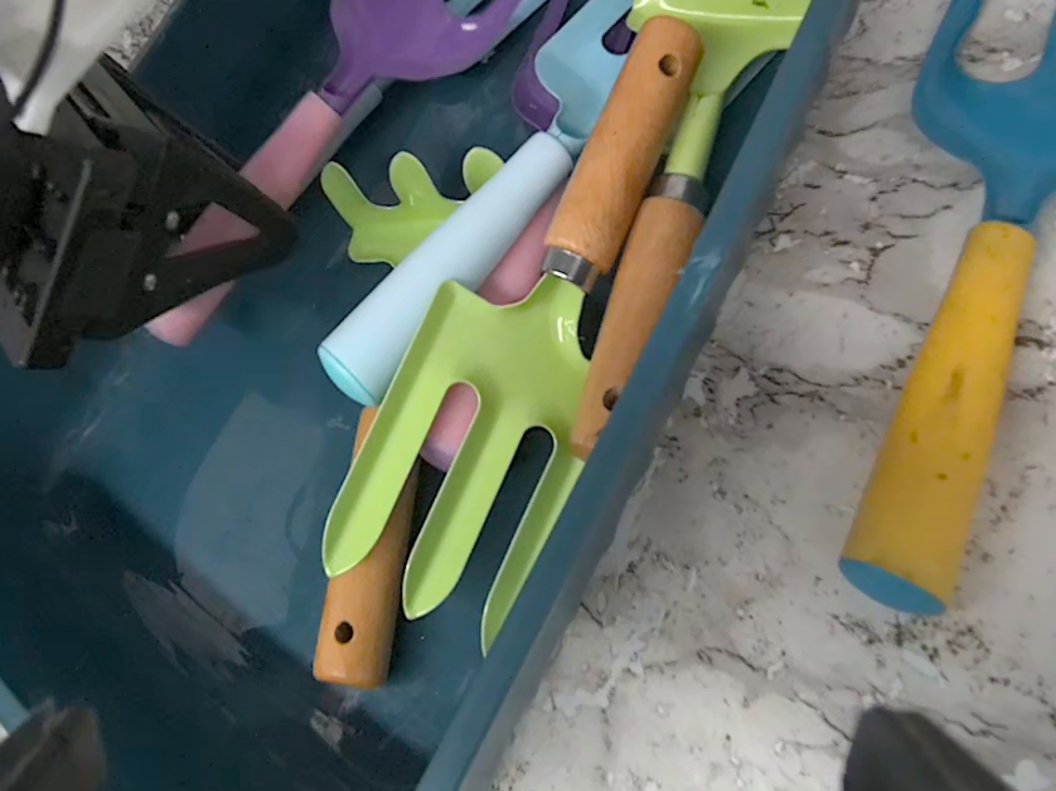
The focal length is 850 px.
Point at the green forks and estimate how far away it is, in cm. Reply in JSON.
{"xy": [541, 349], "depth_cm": 26.0}
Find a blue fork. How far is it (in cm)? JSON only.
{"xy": [1054, 113], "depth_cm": 24.7}
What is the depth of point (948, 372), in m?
0.220
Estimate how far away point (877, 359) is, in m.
0.248
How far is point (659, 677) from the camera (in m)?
0.235
